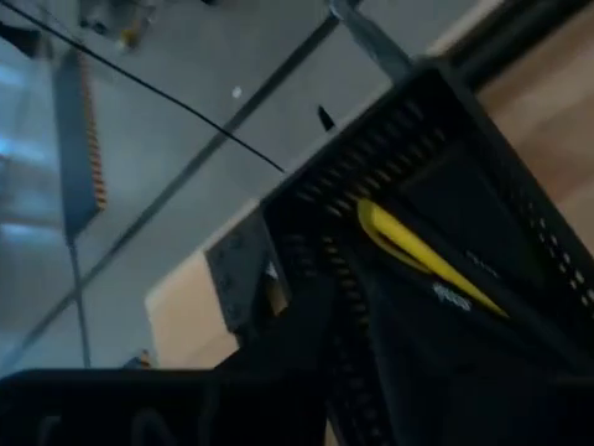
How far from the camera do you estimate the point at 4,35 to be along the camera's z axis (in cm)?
331.4

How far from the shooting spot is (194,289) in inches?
12.37

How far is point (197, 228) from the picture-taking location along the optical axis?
1.718 m

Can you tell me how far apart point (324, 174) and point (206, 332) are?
0.170 metres

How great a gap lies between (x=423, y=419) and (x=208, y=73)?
6.138ft

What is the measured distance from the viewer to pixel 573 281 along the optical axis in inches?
5.41

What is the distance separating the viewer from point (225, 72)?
5.519 feet

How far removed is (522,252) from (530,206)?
0.137 ft

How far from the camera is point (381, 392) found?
0.603 ft

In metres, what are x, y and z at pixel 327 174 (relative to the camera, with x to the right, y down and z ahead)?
(0.015, -0.023, 0.191)

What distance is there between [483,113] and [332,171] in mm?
73

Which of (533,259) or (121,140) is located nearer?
(533,259)

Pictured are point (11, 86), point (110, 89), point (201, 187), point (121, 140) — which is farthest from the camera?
point (11, 86)

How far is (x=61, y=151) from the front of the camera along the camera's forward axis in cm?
276.8

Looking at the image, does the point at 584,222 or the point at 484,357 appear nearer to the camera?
the point at 484,357

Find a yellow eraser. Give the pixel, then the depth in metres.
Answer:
(423, 258), 0.185 metres

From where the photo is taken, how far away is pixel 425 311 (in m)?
0.079

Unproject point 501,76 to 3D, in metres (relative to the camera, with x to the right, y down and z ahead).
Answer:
(0.098, -0.070, 0.186)
